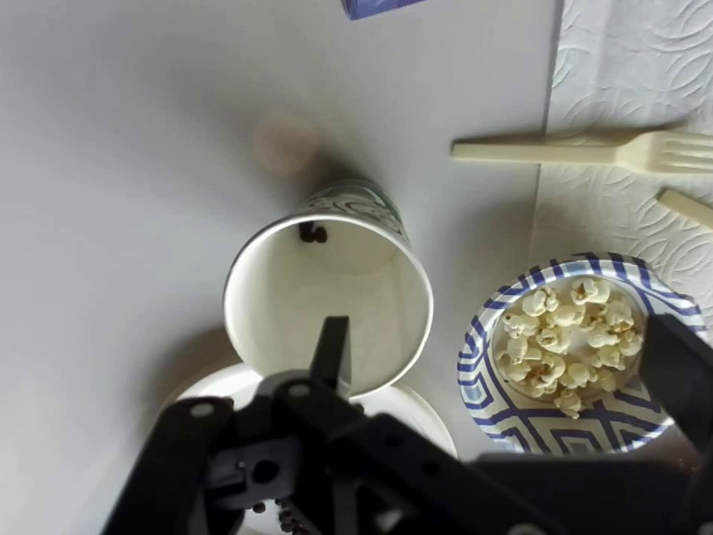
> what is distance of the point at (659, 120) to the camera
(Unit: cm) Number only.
28.8
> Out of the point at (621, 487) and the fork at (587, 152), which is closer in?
point at (621, 487)
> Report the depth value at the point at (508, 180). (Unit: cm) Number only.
31.0
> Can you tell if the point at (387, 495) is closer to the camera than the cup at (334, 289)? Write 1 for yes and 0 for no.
1
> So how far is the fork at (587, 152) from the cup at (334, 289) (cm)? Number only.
16.2
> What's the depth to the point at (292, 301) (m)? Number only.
0.290
